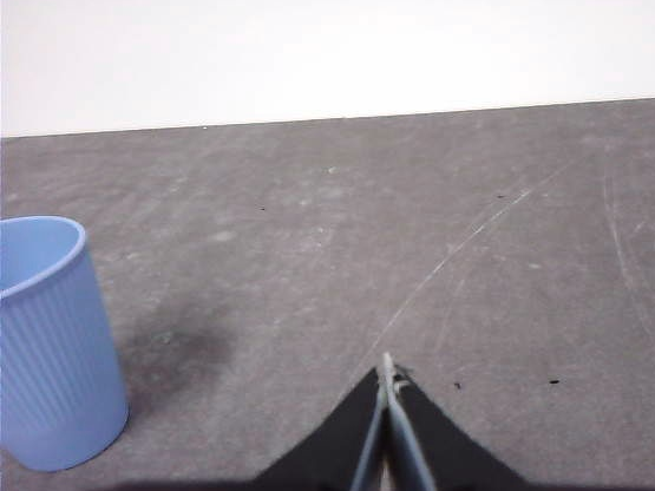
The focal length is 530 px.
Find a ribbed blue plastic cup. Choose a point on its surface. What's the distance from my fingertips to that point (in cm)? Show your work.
Where the fingertips would meet: pixel (386, 380), depth: about 13.4 cm
Ribbed blue plastic cup: pixel (64, 412), depth: about 24.8 cm
Ahead = object depth - fingertip depth = 24.8 - 13.4 = 11.4 cm
Right of the fingertips: about -14.9 cm
Down from the fingertips: about 3.6 cm
Total distance = sqrt(ahead^2 + right^2 + down^2) = sqrt(11.4^2 + (-14.9)^2 + 3.6^2) = 19.1 cm
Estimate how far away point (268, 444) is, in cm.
27.0
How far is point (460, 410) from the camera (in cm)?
27.7
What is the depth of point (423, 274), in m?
0.39
